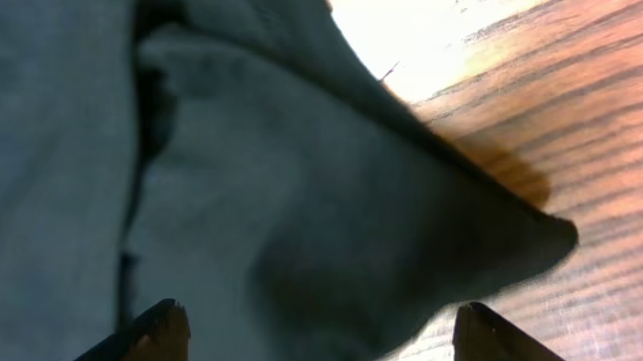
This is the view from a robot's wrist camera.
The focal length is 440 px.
Q: Estimate how far from the lens the point at (156, 54) is.
[A] 148 millimeters [B] 25 millimeters [C] 46 millimeters [D] 82 millimeters
A: A
Q: What depth would a depth sensor at the camera report for the point at (362, 154)?
[A] 66 millimeters [B] 143 millimeters
A: B
Q: Please verify whether the lens is less than 86 millimeters from the point at (126, 242).
[A] No [B] Yes
A: A
